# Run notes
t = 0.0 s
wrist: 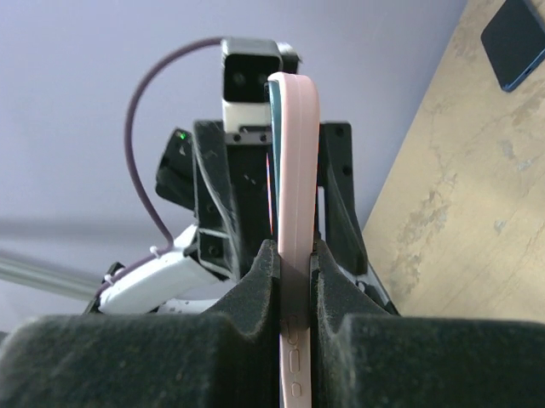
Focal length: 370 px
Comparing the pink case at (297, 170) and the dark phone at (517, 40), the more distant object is the dark phone.
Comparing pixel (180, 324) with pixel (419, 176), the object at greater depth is pixel (419, 176).
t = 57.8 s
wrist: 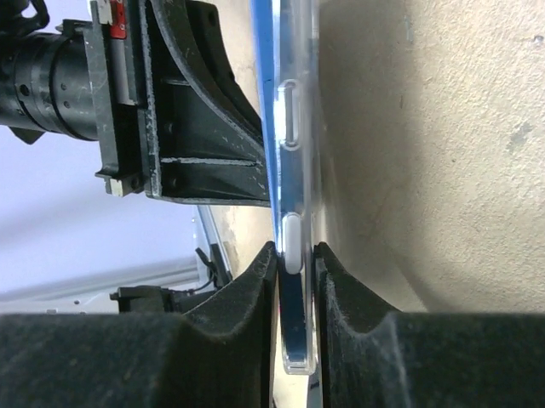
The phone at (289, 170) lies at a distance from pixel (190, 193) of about 4.1 in.
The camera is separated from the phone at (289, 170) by 4.4 in.
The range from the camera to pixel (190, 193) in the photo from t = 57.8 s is 8.0 in.
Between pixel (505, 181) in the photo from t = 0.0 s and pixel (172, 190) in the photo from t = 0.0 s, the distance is 13.8 in.
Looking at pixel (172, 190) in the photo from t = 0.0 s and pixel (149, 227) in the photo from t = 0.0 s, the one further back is pixel (149, 227) in the photo from t = 0.0 s.
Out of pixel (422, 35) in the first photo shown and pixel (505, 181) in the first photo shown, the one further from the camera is pixel (422, 35) in the first photo shown.
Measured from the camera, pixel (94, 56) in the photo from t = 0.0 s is 25.9 in away.
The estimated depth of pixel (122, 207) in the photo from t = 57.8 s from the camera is 28.0 in.
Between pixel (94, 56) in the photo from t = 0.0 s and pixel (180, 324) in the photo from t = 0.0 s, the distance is 29.1 in.
